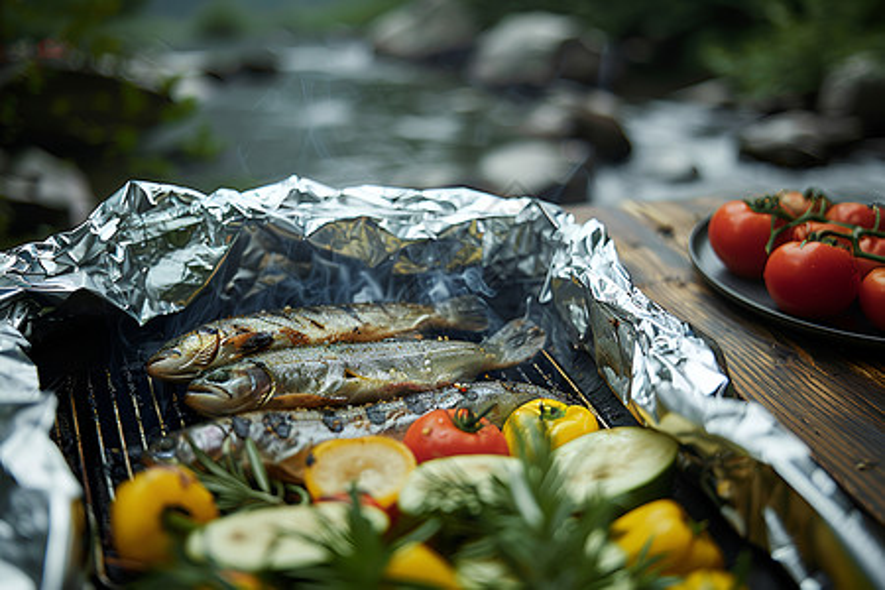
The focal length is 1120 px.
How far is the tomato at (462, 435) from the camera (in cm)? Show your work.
Edges: (402, 441), (501, 431)
Real size ≈ 6.6 cm
Apparent size = √((501 - 402)² + (441 - 431)²) = 100 px
Depth = focal length × real size / apparent size = 1120 × 6.6 / 100 = 73.9 cm
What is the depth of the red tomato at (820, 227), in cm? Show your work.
Edges: (790, 236), (849, 228)
Real size ≈ 4.7 cm
Apparent size = √((849 - 790)² + (236 - 228)²) = 60 px
Depth = focal length × real size / apparent size = 1120 × 4.7 / 60 = 87.7 cm
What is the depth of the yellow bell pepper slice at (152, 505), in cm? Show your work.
Edges: (111, 515), (218, 515)
Real size ≈ 6.2 cm
Apparent size = 218 - 111 = 107 px
Depth = focal length × real size / apparent size = 1120 × 6.2 / 107 = 64.9 cm
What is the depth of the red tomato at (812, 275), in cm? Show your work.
Edges: (763, 279), (860, 279)
Real size ≈ 7.1 cm
Apparent size = 860 - 763 = 97 px
Depth = focal length × real size / apparent size = 1120 × 7.1 / 97 = 82.0 cm
